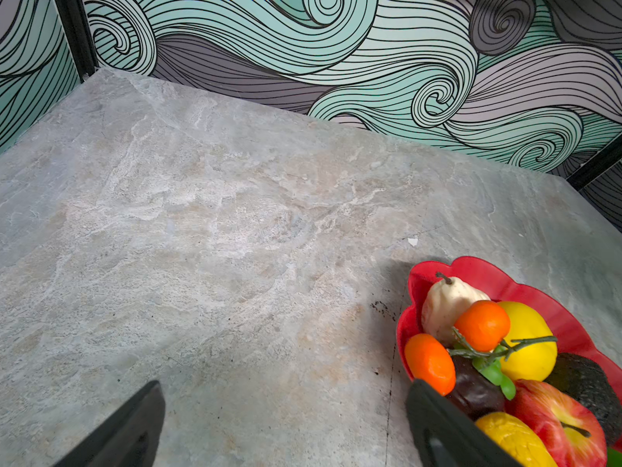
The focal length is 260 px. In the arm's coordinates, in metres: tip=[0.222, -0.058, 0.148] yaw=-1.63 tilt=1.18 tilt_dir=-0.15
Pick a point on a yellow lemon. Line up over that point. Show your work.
Yellow lemon: at (530, 364)
Where the gripper would land: (241, 440)
Error right in the image ≈ 0.264 m
Error up in the image ≈ 0.055 m
Image right, in the arm's axes = (cos(yaw), sin(yaw)) = (cos(-1.63), sin(-1.63)) = (-0.059, -0.998)
Image up, in the arm's axes = (-sin(yaw), cos(yaw)) = (0.998, -0.059)
Move = error right × image right + error up × image up = 0.264 × (-0.059, -0.998) + 0.055 × (0.998, -0.059) = (0.039, -0.267) m
Target = tip + move = (0.222, -0.058) + (0.039, -0.267) = (0.261, -0.325) m
Distance to move = √(0.039² + (-0.267)²) = 0.270 m
Lined up before the move (within 0.02 m)? 0.270 ≥ 0.02, so no
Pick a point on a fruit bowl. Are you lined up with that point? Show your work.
Fruit bowl: at (489, 278)
Where the gripper would land: (241, 440)
Error right in the image ≈ 0.282 m
Error up in the image ≈ 0.151 m
Image right, in the arm's axes = (cos(yaw), sin(yaw)) = (cos(-1.63), sin(-1.63)) = (-0.059, -0.998)
Image up, in the arm's axes = (-sin(yaw), cos(yaw)) = (0.998, -0.059)
Move = error right × image right + error up × image up = 0.282 × (-0.059, -0.998) + 0.151 × (0.998, -0.059) = (0.134, -0.290) m
Target = tip + move = (0.222, -0.058) + (0.134, -0.290) = (0.356, -0.348) m
Distance to move = √(0.134² + (-0.290)²) = 0.319 m
Lined up (within 0.02 m)? 0.319 ≥ 0.02, so no
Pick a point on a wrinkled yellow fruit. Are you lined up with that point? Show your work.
Wrinkled yellow fruit: at (504, 429)
Where the gripper would land: (241, 440)
Error right in the image ≈ 0.177 m
Error up in the image ≈ 0.002 m
Image right, in the arm's axes = (cos(yaw), sin(yaw)) = (cos(-1.63), sin(-1.63)) = (-0.059, -0.998)
Image up, in the arm's axes = (-sin(yaw), cos(yaw)) = (0.998, -0.059)
Move = error right × image right + error up × image up = 0.177 × (-0.059, -0.998) + 0.002 × (0.998, -0.059) = (-0.008, -0.177) m
Target = tip + move = (0.222, -0.058) + (-0.008, -0.177) = (0.214, -0.235) m
Distance to move = √((-0.008)² + (-0.177)²) = 0.177 m
Lined up (within 0.02 m)? 0.177 ≥ 0.02, so no
